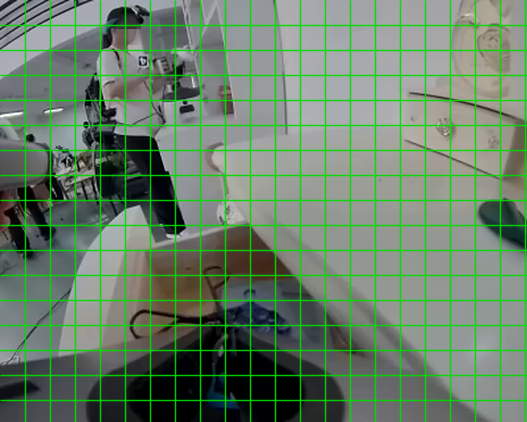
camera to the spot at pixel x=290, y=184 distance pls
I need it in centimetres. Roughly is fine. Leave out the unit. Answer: 18
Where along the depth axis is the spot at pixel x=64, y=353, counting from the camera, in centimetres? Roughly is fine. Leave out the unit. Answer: 7
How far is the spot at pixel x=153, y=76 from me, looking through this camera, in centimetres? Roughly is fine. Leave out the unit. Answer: 88
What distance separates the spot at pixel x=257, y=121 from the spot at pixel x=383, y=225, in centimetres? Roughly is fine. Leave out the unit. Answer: 88
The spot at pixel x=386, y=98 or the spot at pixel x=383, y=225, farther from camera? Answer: spot at pixel x=386, y=98
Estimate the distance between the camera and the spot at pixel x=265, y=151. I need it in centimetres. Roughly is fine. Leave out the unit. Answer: 28
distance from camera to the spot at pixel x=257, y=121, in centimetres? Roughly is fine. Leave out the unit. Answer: 89
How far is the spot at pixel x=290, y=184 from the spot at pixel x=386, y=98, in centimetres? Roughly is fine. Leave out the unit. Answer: 47
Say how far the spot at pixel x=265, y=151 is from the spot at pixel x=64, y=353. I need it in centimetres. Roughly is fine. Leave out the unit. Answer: 30
